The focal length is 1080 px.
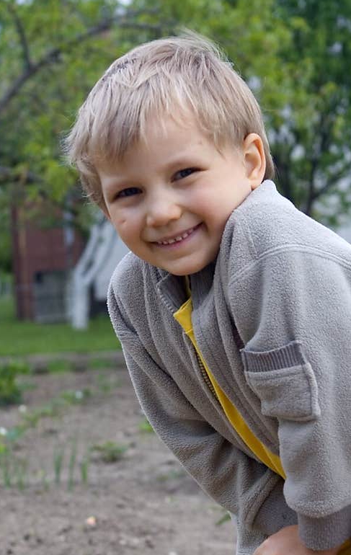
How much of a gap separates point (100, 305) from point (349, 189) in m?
7.31

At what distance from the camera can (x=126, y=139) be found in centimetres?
162

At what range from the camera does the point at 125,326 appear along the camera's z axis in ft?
6.16

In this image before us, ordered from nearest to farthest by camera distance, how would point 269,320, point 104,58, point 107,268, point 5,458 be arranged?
1. point 269,320
2. point 5,458
3. point 104,58
4. point 107,268

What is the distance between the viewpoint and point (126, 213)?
5.51 feet

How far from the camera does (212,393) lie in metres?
1.76

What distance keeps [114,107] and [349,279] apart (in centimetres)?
43

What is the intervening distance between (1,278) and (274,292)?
33053 millimetres

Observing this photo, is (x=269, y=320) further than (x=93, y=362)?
No

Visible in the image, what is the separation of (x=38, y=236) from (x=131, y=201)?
23.2m

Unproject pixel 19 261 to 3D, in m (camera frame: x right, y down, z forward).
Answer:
(-3.66, -0.38, 25.46)

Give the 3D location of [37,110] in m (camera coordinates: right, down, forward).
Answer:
(-1.41, -1.71, 11.18)

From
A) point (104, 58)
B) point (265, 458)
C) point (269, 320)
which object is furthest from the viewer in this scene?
point (104, 58)

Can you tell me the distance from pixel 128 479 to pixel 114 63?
3.96 m

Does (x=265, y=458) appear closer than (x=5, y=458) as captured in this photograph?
Yes

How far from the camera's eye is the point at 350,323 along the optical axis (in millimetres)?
1527

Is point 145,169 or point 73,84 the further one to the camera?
point 73,84

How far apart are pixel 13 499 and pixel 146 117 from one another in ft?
12.1

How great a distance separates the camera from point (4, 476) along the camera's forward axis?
5.13 meters

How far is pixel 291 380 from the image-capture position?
1.49 m

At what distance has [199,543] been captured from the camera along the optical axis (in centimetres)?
442

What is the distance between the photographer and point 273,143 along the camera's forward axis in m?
14.4

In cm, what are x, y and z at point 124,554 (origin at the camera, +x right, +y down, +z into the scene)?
(-20, 109, 423)
